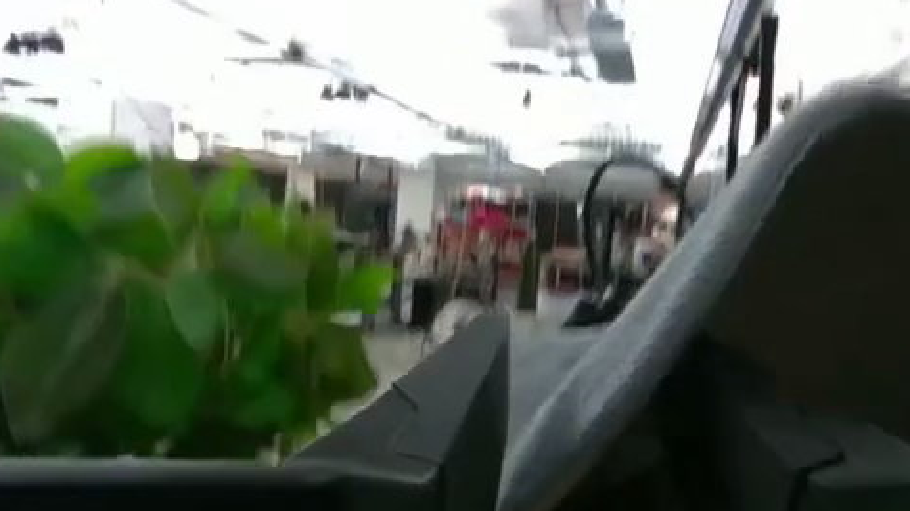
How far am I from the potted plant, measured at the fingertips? The straight-line distance between the gripper tips and the potted plant is 0.145 meters.
